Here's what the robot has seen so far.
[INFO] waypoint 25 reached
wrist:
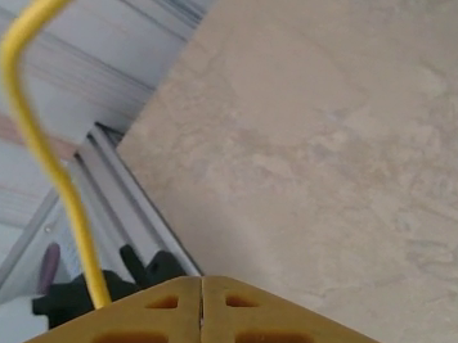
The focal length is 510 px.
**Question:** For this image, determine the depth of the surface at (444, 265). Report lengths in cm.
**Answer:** 32

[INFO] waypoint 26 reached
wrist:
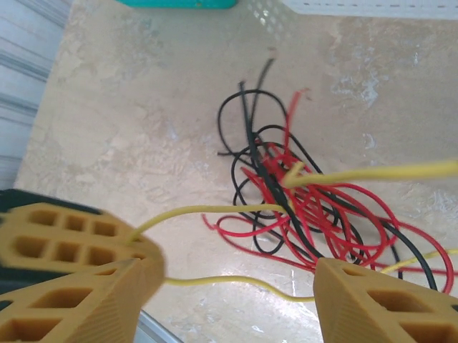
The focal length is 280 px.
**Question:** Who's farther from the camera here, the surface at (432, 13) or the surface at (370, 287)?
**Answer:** surface at (432, 13)

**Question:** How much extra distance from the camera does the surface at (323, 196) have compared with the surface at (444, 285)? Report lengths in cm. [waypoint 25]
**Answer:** 7

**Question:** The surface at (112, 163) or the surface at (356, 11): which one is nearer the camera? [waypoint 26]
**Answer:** surface at (356, 11)

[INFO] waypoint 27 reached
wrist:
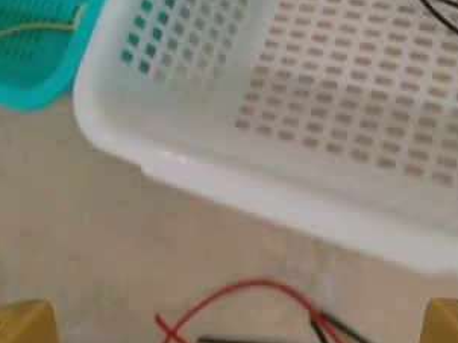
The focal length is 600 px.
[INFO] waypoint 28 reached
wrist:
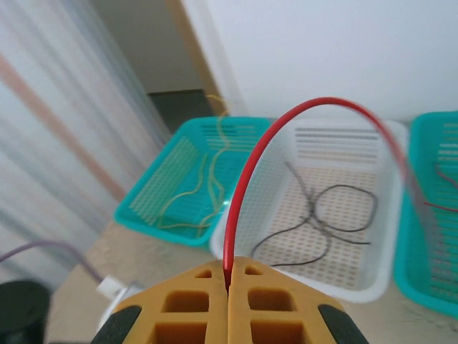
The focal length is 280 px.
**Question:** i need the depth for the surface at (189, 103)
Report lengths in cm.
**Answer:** 285

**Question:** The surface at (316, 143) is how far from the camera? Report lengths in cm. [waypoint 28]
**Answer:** 62

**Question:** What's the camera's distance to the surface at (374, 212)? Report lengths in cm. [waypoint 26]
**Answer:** 24

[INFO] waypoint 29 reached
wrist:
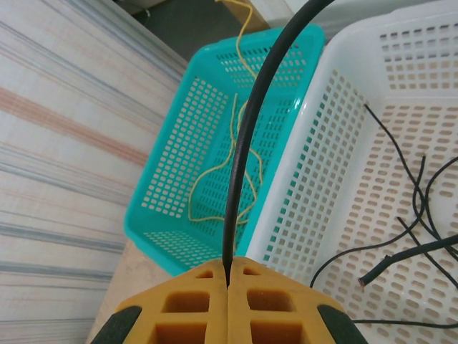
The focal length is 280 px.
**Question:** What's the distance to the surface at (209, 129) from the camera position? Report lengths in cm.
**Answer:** 54

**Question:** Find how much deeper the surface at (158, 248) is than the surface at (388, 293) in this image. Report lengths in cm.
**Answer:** 11

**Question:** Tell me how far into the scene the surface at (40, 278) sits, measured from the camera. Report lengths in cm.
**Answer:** 59

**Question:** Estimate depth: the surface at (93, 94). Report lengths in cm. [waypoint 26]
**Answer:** 44

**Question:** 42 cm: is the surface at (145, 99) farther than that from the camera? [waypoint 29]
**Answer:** yes

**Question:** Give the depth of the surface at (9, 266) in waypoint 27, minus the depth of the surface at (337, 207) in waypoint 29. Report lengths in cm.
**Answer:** 10

